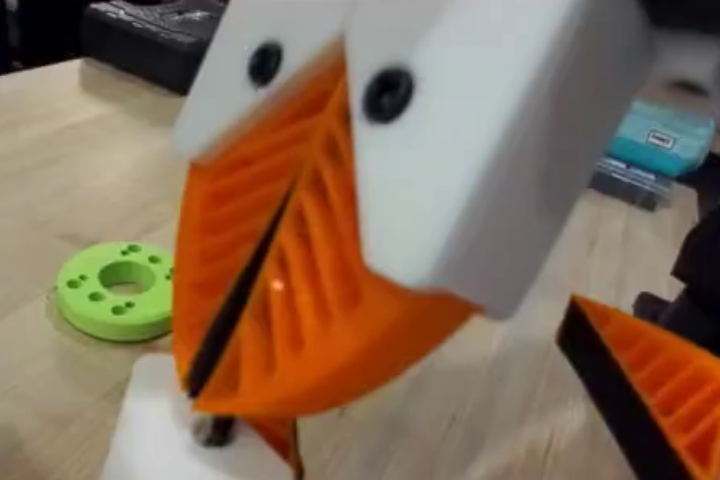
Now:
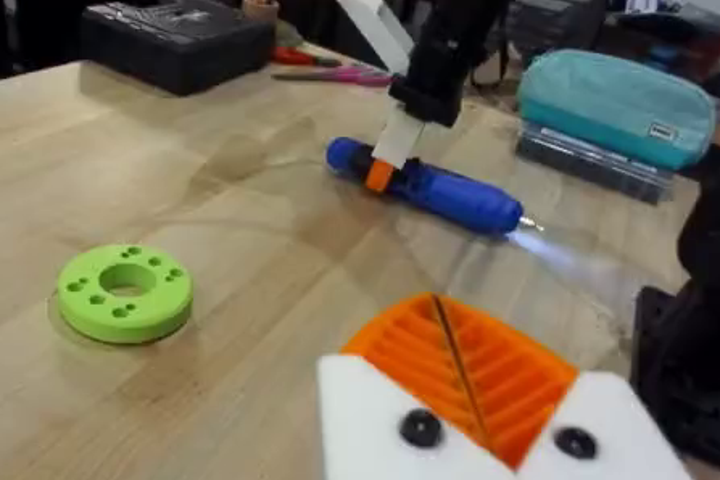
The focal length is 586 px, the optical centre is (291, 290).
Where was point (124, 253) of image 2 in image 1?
[124, 251]
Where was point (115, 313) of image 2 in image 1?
[114, 310]
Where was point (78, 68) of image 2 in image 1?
[78, 65]
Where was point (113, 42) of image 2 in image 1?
[115, 40]
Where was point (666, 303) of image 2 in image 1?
[662, 309]
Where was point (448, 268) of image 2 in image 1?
hidden
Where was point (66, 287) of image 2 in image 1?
[66, 284]
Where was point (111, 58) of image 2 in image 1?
[113, 56]
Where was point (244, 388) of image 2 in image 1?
hidden
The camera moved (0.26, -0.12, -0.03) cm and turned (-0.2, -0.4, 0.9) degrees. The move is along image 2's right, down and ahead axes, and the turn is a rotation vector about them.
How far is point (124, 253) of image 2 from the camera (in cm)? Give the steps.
Match in image 1: (124, 251)
Lens distortion: small
Without the rotation = (124, 251) rotated by (0.2, 0.4, -0.9) degrees = (128, 252)
Shift in x = 128 - 124 = 4 px, too small to triangulate
Estimated depth ~ 42.2 cm
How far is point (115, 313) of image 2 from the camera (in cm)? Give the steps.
Match in image 1: (114, 310)
Lens distortion: small
Without the rotation = (114, 310) rotated by (0.2, 0.4, -0.9) degrees = (119, 311)
Shift in x = 119 - 115 = 4 px, too small to triangulate
Estimated depth ~ 37.6 cm
